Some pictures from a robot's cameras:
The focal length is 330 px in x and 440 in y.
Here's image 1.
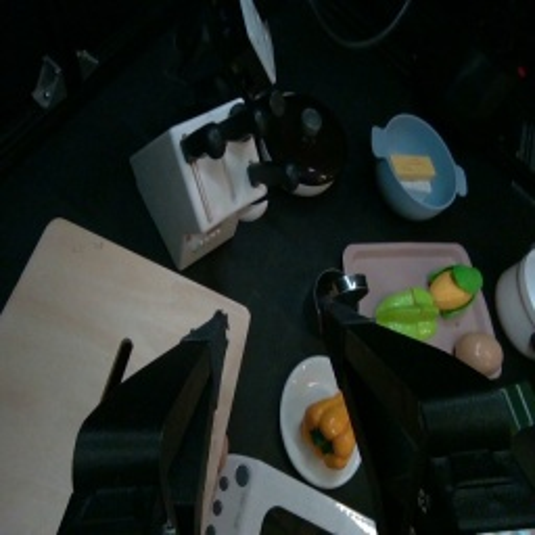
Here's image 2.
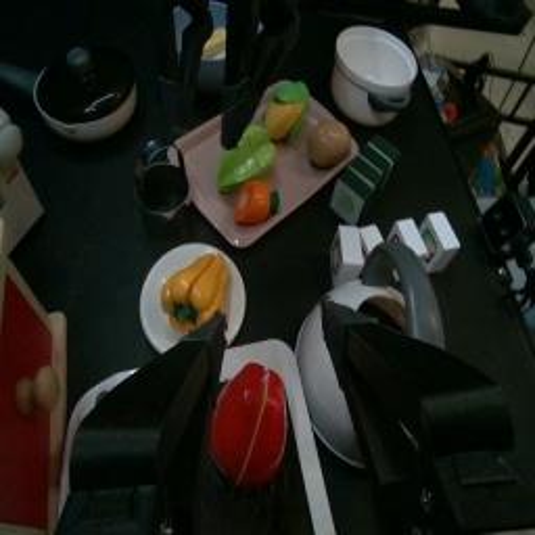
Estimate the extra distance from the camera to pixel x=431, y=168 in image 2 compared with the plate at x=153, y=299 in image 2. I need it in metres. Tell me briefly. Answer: Depth difference is 0.124 meters.
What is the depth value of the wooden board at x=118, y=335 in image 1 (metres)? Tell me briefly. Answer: Roughly 0.207 meters from the viewpoint.
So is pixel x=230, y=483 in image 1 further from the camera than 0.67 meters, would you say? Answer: no
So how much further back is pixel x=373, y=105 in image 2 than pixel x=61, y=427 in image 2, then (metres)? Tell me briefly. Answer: 0.164 meters behind.
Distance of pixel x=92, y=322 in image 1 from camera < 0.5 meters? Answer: yes
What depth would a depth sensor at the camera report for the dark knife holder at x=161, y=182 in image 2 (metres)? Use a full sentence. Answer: The dark knife holder at x=161, y=182 in image 2 sits about 0.318 meters away.
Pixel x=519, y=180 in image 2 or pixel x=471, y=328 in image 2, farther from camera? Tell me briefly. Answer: It's pixel x=519, y=180 in image 2.
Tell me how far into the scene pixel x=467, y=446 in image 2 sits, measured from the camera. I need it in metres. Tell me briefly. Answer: Maybe 0.071 meters.
